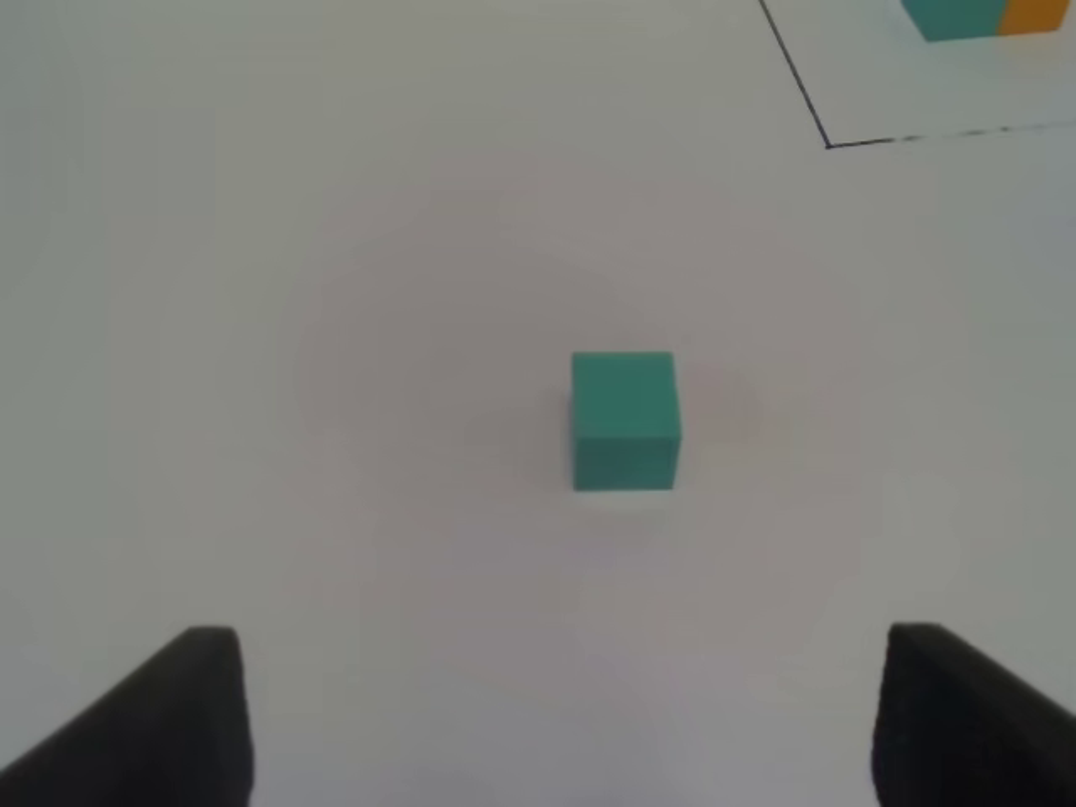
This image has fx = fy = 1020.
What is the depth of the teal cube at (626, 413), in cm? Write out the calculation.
Physical size: about 5.2 cm
Endpoints: (626, 353), (626, 490)
Size in the image = 490 - 353 = 137 px
Distance = focal length * physical size / size in the image = 1020 * 5.2 / 137 = 38.7 cm
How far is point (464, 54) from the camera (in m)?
0.54
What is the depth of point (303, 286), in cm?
45.2
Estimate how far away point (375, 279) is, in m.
0.45
